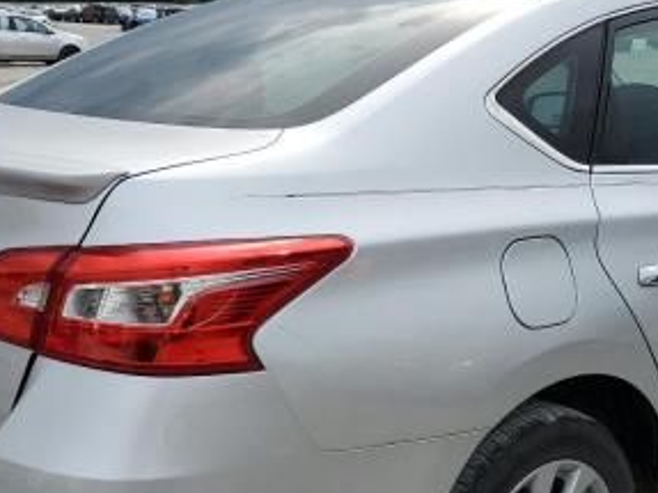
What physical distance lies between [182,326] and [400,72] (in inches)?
31.5

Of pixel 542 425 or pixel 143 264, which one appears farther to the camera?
pixel 542 425

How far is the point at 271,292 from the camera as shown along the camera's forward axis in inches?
80.9

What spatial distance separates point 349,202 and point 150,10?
58.3 metres

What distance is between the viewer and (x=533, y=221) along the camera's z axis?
242 cm

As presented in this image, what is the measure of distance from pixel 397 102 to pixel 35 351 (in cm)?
85

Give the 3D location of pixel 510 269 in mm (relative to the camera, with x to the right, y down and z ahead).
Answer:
(355, 45, 2352)

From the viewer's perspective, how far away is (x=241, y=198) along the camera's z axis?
2.13 m

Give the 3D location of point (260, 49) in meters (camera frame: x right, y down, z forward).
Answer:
(-0.16, -0.46, 2.89)

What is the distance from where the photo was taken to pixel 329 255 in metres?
2.12

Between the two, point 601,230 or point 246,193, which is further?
point 601,230

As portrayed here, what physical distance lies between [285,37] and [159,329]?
1139mm

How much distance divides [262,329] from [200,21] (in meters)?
1.49

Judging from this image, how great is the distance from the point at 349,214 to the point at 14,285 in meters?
0.59

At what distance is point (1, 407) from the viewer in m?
2.15

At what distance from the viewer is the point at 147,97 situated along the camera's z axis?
2764mm

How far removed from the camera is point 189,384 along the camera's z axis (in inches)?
78.3

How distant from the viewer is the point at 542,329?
2.36m

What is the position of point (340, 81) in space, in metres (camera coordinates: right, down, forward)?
(0.03, -0.34, 2.54)

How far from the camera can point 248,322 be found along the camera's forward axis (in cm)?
203

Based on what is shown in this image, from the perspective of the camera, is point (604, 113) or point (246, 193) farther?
point (604, 113)
